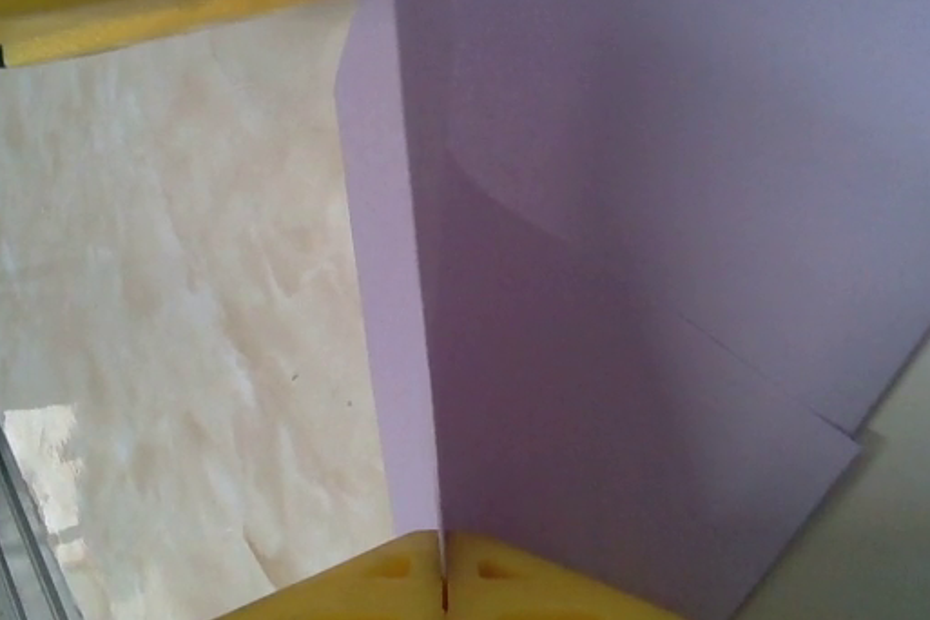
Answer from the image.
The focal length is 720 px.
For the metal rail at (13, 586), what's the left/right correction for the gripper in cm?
15.3 cm to the left

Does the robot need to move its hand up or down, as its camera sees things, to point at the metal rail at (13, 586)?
Down

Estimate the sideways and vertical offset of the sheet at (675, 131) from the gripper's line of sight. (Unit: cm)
2.8 cm to the right, then 5.4 cm up

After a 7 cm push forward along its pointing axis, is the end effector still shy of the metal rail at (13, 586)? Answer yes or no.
Yes

